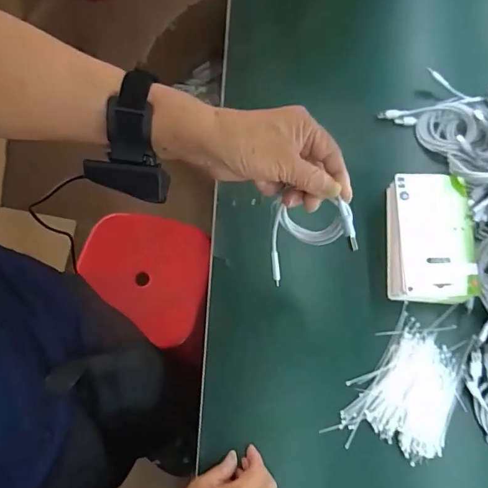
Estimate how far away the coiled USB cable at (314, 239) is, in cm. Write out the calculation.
Edge pixels: (278, 198), (278, 286)
Physical size: about 9.0 cm
Apparent size = 286 - 198 = 88 px
Focal length: about 430 px
Distance = focal length * physical size / apparent size = 430 * 9.0 / 88 = 44.0 cm
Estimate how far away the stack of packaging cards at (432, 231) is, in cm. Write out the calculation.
Edge pixels: (432, 174), (432, 304)
Physical size: about 18.6 cm
Apparent size = 304 - 174 = 130 px
Distance = focal length * physical size / apparent size = 430 * 18.6 / 130 = 61.5 cm
